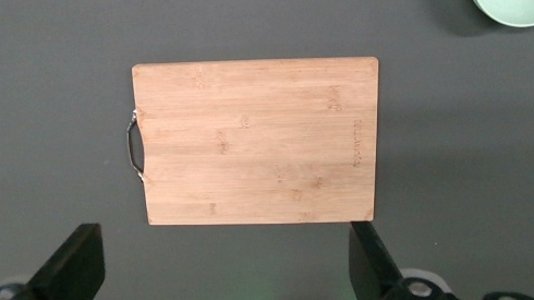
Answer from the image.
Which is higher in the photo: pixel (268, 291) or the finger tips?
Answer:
In the photo, the finger tips appear higher than pixel (268, 291).
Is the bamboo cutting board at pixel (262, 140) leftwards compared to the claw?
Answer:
no
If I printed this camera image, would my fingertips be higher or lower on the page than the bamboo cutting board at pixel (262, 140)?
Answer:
The fingertips are lower in the camera image.
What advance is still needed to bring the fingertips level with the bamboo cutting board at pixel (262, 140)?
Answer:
Around 423 millimetres to go.
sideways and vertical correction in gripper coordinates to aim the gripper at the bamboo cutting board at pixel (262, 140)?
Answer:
You'd move 21 millimetres to the right and 45 millimetres down.
